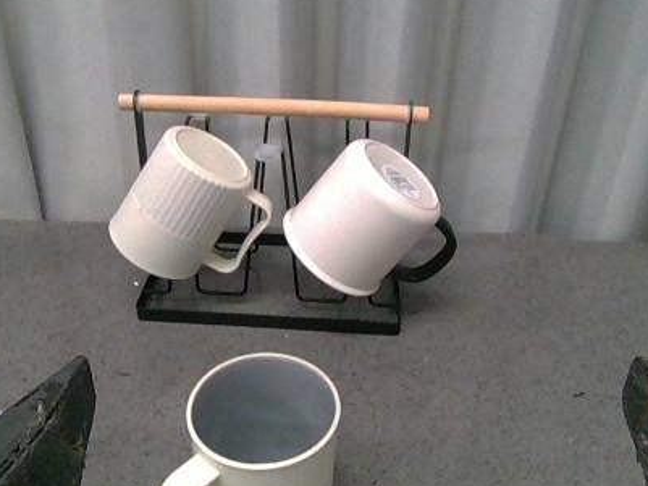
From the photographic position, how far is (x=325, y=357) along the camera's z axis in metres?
0.52

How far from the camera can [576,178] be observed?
0.71 meters

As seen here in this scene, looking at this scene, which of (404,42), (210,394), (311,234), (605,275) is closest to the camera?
(210,394)

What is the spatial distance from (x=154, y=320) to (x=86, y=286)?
0.09 meters

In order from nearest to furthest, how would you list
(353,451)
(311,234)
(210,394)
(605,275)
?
1. (210,394)
2. (353,451)
3. (311,234)
4. (605,275)

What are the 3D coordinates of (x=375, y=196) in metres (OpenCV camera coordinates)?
(0.036, -0.033, 0.450)

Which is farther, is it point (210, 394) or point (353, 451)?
point (353, 451)

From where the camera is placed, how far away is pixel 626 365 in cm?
52.7

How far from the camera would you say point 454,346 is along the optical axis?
1.760 feet

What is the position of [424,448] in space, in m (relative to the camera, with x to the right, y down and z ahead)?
(0.068, 0.140, 0.446)

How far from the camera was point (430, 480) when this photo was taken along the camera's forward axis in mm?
423

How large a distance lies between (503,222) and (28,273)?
490mm

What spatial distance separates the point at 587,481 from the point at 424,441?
0.11 metres

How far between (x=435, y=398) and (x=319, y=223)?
0.16 meters

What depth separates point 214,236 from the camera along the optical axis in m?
0.50

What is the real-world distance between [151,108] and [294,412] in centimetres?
27.2

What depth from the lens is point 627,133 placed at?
0.65 metres

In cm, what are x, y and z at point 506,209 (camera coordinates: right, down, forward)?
(19.5, -3.7, 69.8)

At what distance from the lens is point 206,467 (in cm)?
32.0

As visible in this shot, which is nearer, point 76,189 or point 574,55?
point 574,55

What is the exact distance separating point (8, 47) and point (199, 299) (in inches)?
12.16

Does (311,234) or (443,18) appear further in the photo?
(443,18)

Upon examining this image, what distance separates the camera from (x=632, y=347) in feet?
1.79
